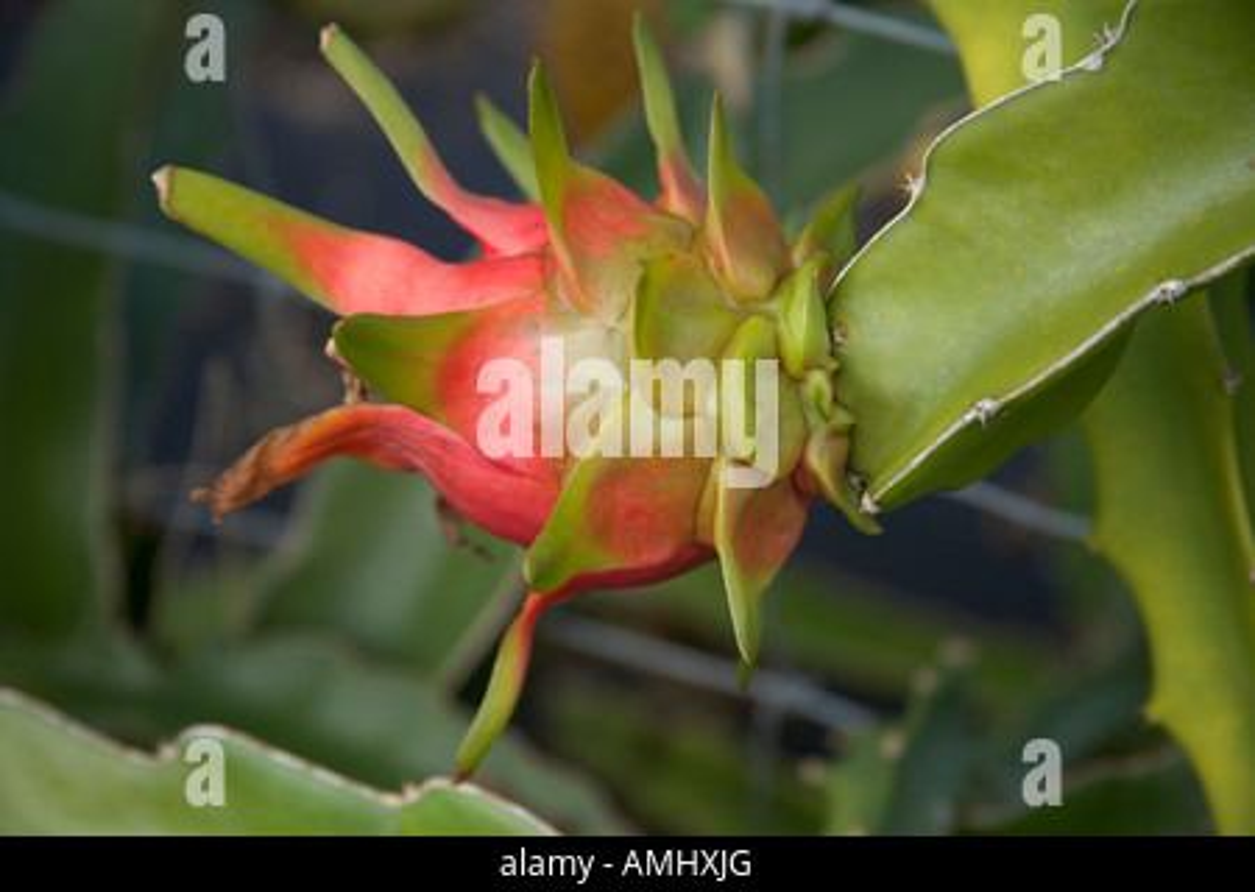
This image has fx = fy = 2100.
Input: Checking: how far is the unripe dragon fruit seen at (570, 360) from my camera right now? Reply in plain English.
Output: Its depth is about 15.4 inches.
